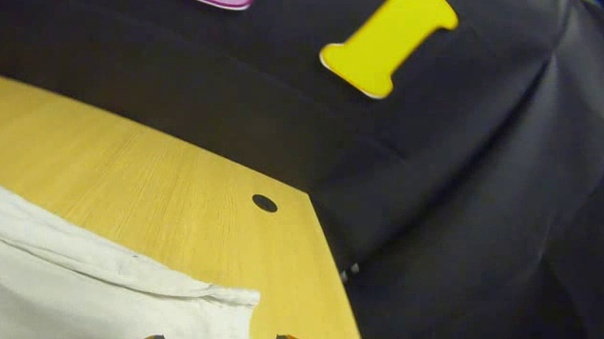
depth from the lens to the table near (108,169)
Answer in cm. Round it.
about 42 cm

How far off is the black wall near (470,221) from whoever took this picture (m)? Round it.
about 0.69 m

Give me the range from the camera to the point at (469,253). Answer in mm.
about 653 mm

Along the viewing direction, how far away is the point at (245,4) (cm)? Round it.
about 45 cm

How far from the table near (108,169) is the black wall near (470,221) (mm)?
about 811 mm

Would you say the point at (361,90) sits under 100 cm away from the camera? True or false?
true

